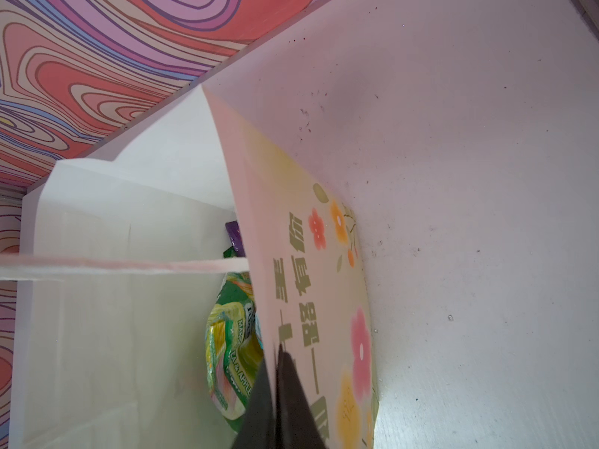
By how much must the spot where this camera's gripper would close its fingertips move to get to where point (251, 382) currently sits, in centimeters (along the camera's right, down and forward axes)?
(-3.2, 8.2, 12.8)

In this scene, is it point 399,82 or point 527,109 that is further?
point 399,82

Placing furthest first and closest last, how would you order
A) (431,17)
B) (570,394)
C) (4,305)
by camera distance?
(4,305) → (431,17) → (570,394)

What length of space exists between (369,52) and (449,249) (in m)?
0.272

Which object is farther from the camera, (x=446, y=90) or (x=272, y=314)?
(x=446, y=90)

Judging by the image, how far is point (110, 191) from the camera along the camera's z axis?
0.490 feet

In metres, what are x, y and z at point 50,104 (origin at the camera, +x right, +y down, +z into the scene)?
(-0.507, -0.229, 0.457)

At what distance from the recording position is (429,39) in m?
0.345

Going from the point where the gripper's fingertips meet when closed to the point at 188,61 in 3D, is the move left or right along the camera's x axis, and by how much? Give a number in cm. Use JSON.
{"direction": "left", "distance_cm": 20.4}

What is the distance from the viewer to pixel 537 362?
0.264 metres

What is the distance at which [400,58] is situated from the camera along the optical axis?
0.353 meters

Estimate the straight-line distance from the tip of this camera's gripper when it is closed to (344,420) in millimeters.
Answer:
64

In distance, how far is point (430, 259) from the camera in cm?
30.3

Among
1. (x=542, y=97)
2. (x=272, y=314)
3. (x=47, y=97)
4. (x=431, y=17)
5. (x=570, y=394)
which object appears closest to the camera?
(x=272, y=314)

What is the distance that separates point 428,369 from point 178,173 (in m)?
0.308

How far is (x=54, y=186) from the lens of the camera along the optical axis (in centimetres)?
13.6

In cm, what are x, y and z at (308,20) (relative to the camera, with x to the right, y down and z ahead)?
(1.2, -30.9, 41.0)

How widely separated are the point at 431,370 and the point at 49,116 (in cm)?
78.5

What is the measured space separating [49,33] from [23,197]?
510 millimetres

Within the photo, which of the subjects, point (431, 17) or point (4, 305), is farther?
point (4, 305)

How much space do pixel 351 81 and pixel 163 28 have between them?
0.326m

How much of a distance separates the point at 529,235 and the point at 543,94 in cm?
14.3

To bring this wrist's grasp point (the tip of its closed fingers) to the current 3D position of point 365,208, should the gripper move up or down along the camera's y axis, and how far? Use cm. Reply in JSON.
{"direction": "up", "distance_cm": 7.0}

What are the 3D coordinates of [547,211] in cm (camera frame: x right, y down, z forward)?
(24.4, -1.2, 28.0)

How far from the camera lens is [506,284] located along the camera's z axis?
28.0 centimetres

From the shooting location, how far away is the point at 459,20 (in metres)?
0.337

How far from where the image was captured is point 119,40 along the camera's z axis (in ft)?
1.300
